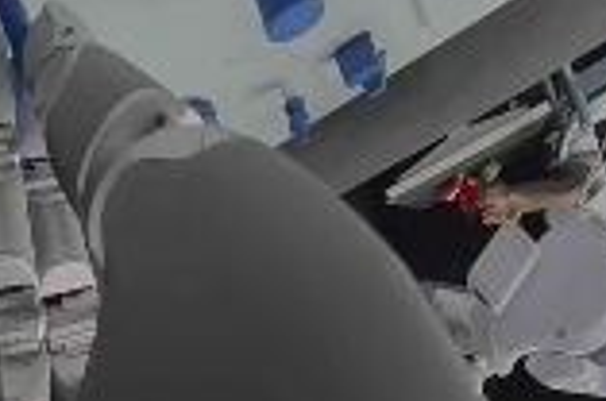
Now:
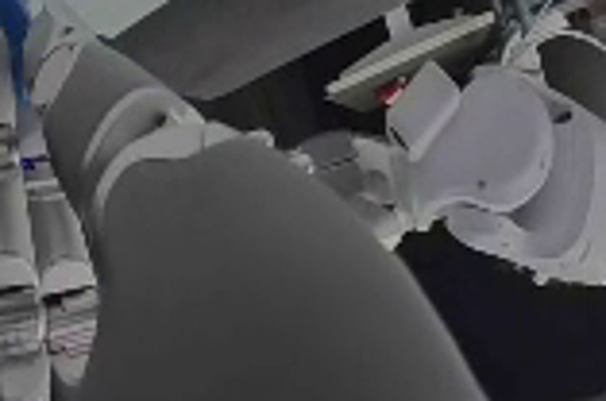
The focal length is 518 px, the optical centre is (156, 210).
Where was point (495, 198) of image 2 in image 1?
[575, 344]
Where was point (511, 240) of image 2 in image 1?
[591, 379]
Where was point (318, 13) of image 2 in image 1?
[385, 147]
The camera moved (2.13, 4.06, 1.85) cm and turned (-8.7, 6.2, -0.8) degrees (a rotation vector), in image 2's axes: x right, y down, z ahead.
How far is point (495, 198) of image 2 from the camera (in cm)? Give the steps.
In image 1: (575, 344)
Lens distortion: too large to triangulate
Estimated depth ≈ 28.1 cm
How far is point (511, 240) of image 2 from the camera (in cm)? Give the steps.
In image 1: (591, 379)
Lens distortion: too large to triangulate
Estimated depth ≈ 30.7 cm
